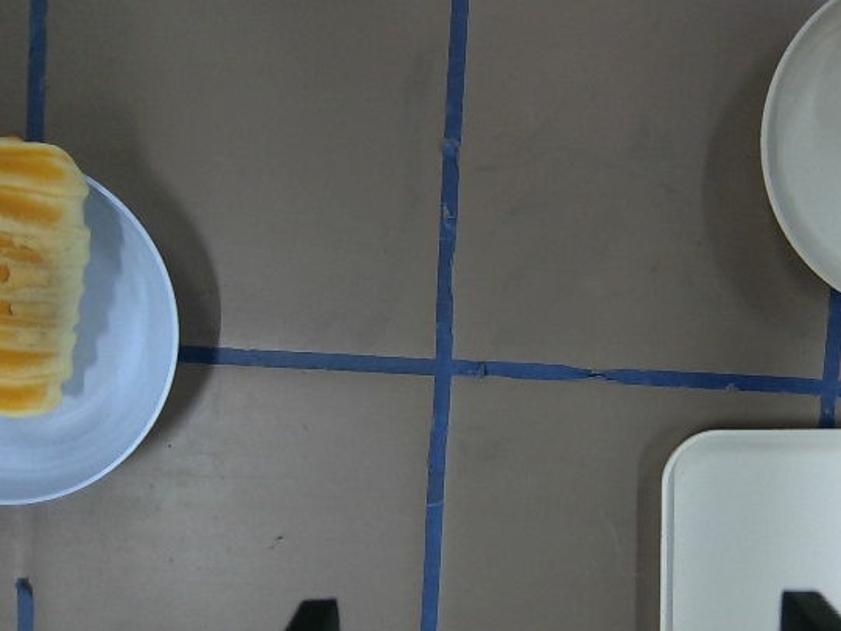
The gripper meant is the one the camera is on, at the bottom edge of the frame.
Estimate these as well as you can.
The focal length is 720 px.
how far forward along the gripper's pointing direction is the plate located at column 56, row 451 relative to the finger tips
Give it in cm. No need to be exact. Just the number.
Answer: 27
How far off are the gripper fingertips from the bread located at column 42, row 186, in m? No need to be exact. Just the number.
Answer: 0.36
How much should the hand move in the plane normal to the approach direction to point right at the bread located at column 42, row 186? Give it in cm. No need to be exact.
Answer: left: 25, up: 12
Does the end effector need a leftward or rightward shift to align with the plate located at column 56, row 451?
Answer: left
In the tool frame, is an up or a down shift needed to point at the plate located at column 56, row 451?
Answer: down
